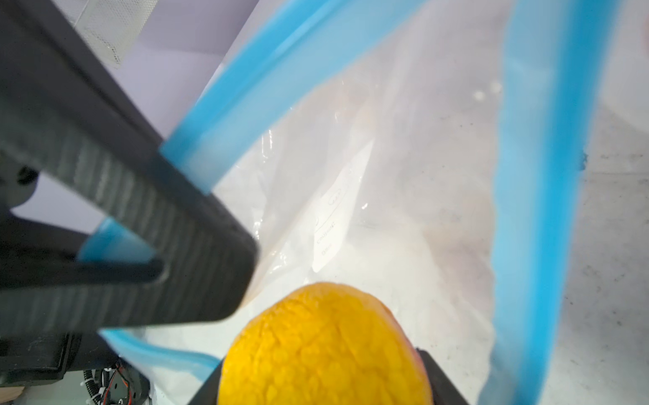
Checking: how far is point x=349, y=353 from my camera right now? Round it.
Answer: 0.07 m, roughly.
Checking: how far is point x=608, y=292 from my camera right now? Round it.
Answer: 0.15 m, roughly.
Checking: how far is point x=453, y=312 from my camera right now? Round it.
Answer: 0.18 m, roughly.
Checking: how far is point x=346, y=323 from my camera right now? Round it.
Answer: 0.07 m, roughly.
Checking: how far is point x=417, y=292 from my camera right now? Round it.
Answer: 0.20 m, roughly.
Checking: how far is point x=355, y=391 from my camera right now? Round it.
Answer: 0.06 m, roughly.
